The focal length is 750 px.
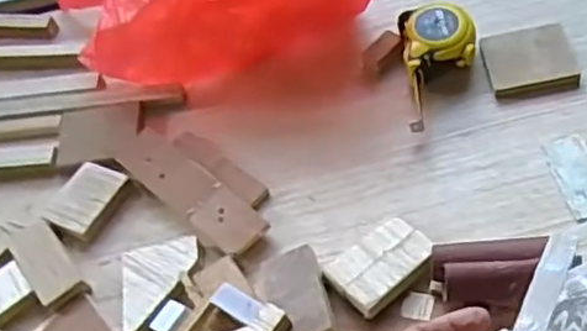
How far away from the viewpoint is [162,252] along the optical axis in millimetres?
636

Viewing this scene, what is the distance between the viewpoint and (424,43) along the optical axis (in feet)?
2.216

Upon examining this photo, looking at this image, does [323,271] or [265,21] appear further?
[265,21]

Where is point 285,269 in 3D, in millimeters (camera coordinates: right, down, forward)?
(-5, 82, 601)

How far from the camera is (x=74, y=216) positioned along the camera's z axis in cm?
68.0

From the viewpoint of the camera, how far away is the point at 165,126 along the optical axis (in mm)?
724

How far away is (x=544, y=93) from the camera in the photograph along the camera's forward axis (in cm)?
66.6

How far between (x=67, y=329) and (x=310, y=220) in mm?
206

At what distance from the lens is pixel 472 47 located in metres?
0.674

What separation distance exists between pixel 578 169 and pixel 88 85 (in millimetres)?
483

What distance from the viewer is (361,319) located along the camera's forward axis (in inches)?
22.45

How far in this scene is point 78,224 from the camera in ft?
2.209

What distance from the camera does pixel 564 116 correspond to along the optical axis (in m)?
0.642

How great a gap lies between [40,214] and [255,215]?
0.198 metres

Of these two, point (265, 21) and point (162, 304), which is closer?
point (162, 304)

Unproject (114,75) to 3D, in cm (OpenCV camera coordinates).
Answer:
(-16.7, -8.5, 74.9)

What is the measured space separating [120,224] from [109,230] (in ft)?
0.033

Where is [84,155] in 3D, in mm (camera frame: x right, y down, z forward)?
(-187, -10, 722)

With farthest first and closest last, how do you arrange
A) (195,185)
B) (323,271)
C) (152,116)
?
1. (152,116)
2. (195,185)
3. (323,271)

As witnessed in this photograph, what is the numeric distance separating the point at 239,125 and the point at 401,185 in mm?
166

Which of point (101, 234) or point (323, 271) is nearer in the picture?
point (323, 271)

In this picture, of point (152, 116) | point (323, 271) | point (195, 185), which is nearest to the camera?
point (323, 271)

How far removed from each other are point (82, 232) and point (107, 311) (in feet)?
0.242
